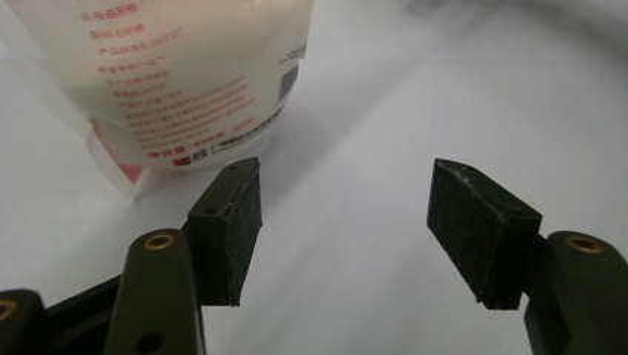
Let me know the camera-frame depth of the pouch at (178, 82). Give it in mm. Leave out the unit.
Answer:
121
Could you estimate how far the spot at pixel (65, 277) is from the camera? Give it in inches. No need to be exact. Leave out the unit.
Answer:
6
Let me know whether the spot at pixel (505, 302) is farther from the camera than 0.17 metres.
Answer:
nope
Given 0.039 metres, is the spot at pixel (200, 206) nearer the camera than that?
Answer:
nope
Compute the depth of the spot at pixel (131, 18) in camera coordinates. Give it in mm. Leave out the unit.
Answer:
99
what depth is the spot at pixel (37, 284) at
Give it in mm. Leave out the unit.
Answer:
151
